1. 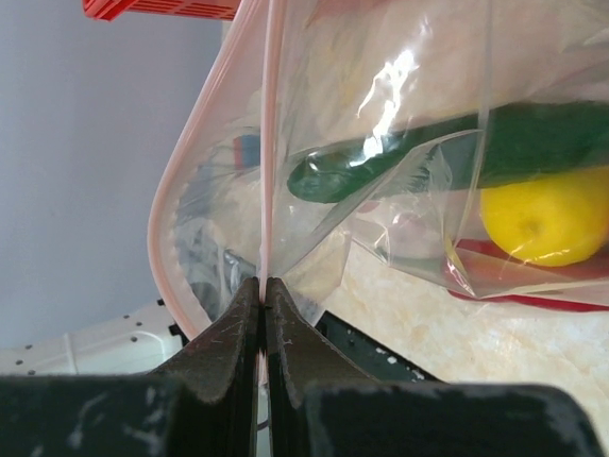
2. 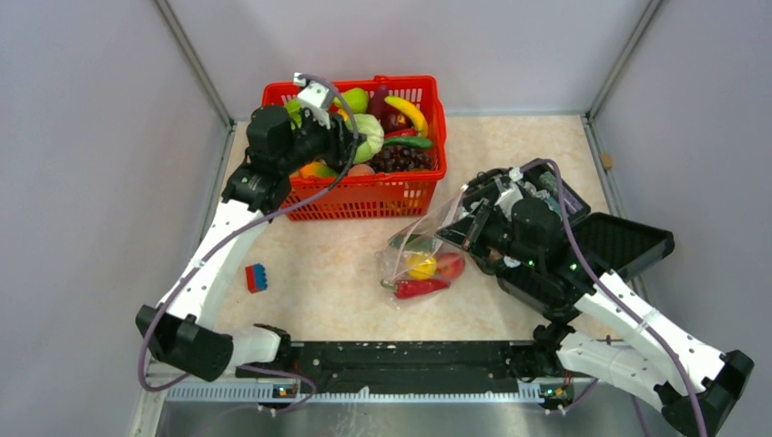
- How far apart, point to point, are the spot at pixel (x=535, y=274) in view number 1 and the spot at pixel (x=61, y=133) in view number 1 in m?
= 0.672
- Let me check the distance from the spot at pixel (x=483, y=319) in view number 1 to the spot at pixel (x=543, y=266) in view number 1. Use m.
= 0.127
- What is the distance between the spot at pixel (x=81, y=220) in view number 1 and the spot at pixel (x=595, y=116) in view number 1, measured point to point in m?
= 0.709
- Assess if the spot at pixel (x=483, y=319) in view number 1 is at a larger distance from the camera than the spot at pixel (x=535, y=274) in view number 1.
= Yes.
